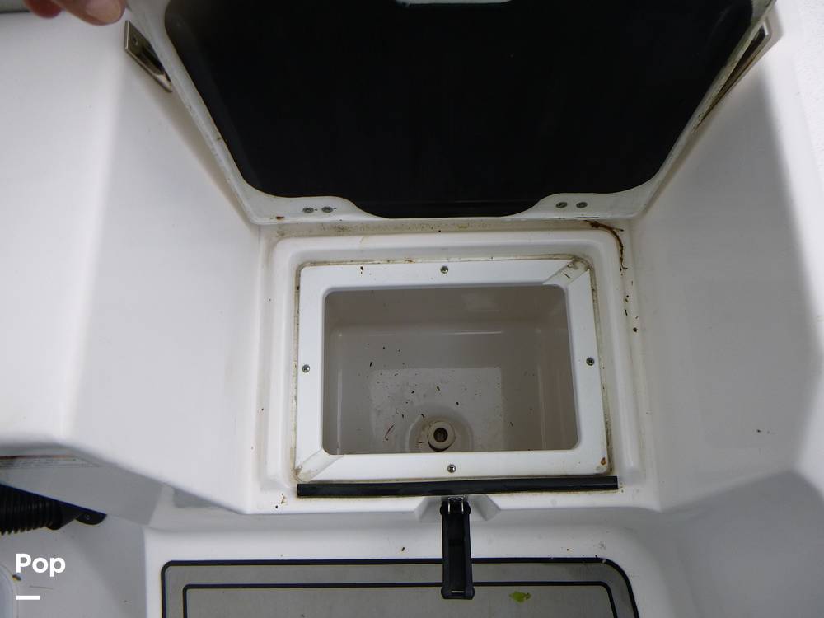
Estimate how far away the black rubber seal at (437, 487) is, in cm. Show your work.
Endpoints: (295, 491), (618, 483)
Actual size ≈ 34.3 cm
Size in pixels = √((618 − 295)² + (491 − 483)²) = 323 px
Focal length ≈ 600 px
Depth = focal length × actual size / size in pixels = 600 × 34.3 / 323 = 63.7 cm
